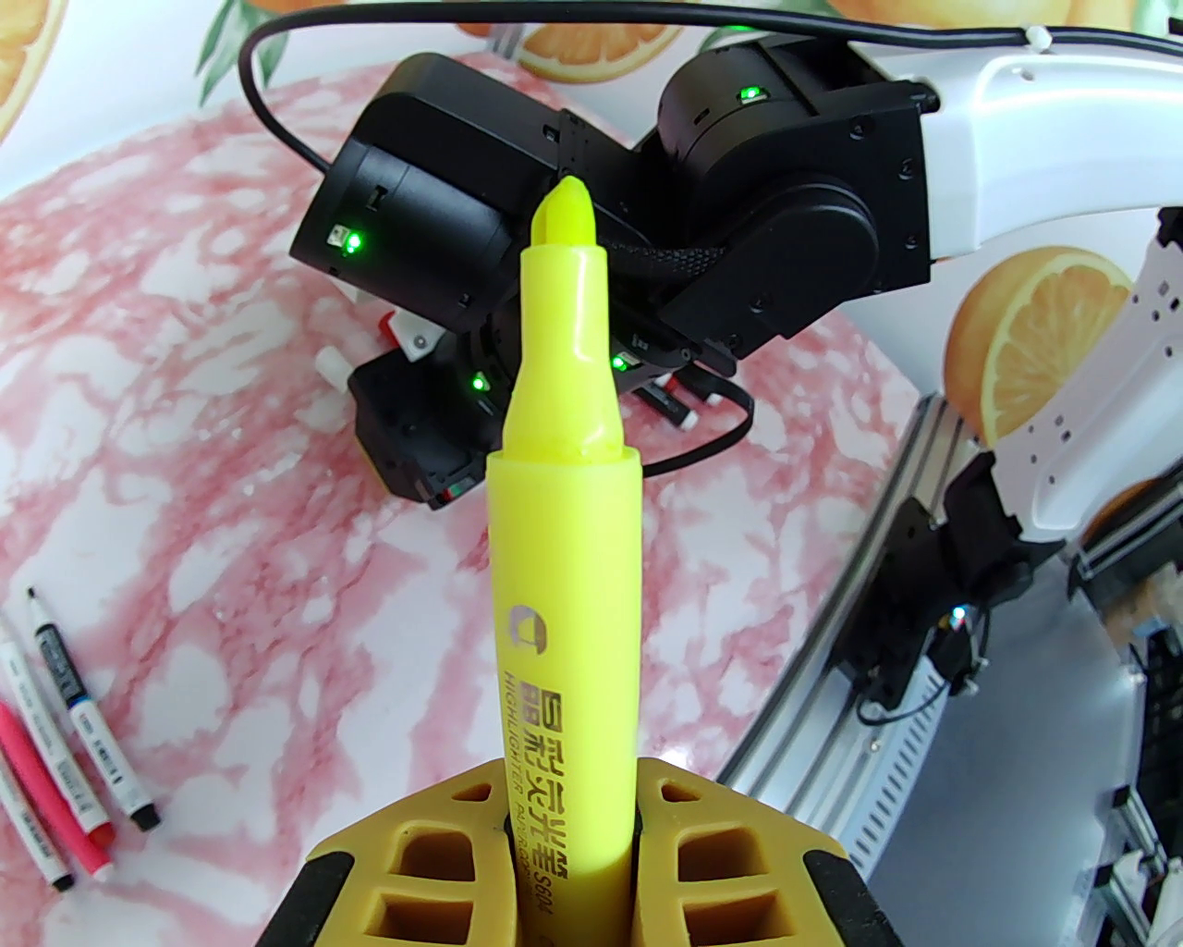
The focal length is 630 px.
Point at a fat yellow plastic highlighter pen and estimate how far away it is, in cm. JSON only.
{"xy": [565, 478], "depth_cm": 5.3}
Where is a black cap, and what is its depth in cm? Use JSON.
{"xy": [145, 817], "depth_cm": 18.5}
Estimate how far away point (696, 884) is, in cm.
5.7
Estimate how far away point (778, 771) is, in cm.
32.1
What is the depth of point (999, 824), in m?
0.347
